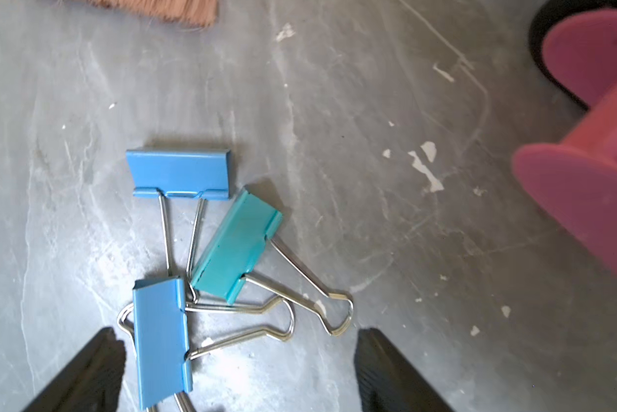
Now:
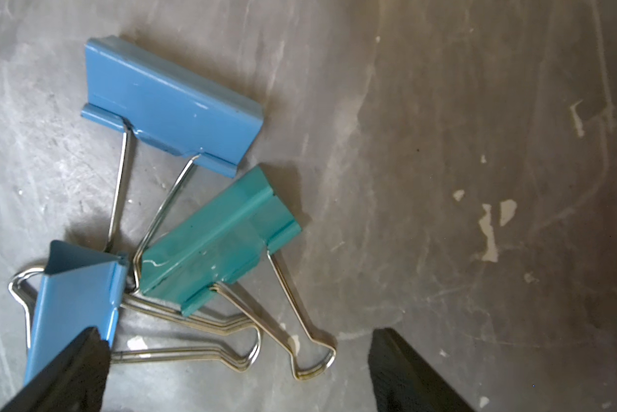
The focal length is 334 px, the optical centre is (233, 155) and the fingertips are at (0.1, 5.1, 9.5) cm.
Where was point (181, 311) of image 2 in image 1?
[227, 302]
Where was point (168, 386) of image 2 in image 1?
[240, 373]
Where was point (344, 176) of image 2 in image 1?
[301, 172]
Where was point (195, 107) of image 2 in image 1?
[191, 162]
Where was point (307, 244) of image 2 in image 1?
[297, 227]
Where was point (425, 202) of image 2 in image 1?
[365, 167]
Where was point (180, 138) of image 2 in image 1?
[190, 186]
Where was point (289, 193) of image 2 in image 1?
[270, 197]
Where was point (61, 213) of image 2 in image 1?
[137, 263]
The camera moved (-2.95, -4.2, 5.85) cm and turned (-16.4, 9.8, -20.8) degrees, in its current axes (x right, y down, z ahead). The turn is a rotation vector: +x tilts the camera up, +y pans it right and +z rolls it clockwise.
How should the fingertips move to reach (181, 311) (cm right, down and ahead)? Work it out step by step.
Same point in image 1: (227, 302)
Lens distortion: small
Without the rotation = (227, 302) rotated by (16.4, -9.8, 20.8) degrees = (139, 181)
Shift in y = 181 - 311 = -130 px
Pixels from centre = 181 - 155 = 26 px
Depth = (focal length * move down - pixels from centre * move ahead) / shift = (334 * (-4.2) - 26 * 5.85) / (-130) = (-1402.8 - 152.1) / (-130) = -1554.9 / (-130) = 12.0 cm
Right of the camera ~ -1.8 cm
Down from the camera ~ 5.2 cm
Offset = (right, down, depth) - fingertips = (-1.8, 5.2, 12.0) - (0.1, 5.1, 9.5) = (-1.9, 0.1, 2.5) cm
Would closing now pinch that exact spot? no
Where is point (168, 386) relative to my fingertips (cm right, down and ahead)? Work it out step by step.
Same point in image 1: (240, 373)
Lens distortion: small
Without the rotation = (240, 373) rotated by (16.4, -9.8, 20.8) degrees = (132, 241)
Shift in y = 241 - 386 = -145 px
Pixels from centre = 241 - 155 = 86 px
Depth = (focal length * move down - pixels from centre * move ahead) / shift = (334 * (-4.2) - 86 * 5.85) / (-145) = (-1402.8 - 503.1) / (-145) = -1905.9 / (-145) = 13.1 cm
Right of the camera ~ -2.6 cm
Down from the camera ~ 8.5 cm
Offset = (right, down, depth) - fingertips = (-2.6, 8.5, 13.1) - (0.1, 5.1, 9.5) = (-2.7, 3.4, 3.6) cm
Would closing now pinch that exact spot? no
